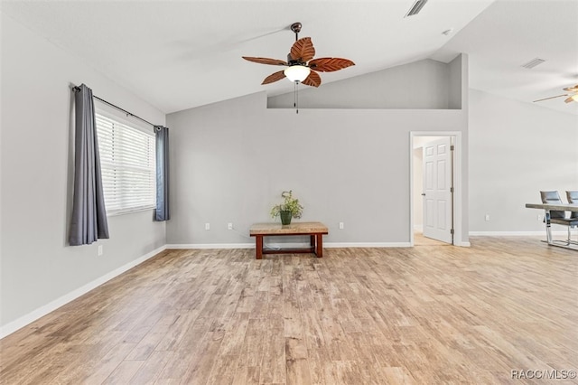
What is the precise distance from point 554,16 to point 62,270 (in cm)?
679

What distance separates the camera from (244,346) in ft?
6.97

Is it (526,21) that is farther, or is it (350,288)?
(526,21)

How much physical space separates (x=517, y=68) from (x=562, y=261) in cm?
353

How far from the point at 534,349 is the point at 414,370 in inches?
37.8

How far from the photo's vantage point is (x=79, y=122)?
3.05m

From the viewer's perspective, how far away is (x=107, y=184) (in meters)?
3.78

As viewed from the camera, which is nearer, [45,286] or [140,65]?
[45,286]

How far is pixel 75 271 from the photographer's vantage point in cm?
315

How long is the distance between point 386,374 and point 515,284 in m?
2.66

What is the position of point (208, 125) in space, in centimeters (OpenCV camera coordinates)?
(-151, -126, 558)

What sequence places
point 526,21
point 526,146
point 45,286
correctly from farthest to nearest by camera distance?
point 526,146, point 526,21, point 45,286

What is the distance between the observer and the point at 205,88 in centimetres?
478

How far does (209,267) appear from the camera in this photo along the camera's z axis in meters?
4.33

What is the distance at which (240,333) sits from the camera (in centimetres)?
233

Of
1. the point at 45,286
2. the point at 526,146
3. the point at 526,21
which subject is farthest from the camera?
the point at 526,146

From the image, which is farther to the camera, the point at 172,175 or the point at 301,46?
the point at 172,175

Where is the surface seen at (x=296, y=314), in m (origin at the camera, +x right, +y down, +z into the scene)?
(0.07, 1.09, 2.67)

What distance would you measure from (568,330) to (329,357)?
196cm

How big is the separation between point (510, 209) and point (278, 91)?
5.92 m

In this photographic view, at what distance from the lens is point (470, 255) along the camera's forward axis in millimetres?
4973

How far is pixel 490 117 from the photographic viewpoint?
22.7 ft

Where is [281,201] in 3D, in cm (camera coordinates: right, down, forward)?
(-14, 16, 562)
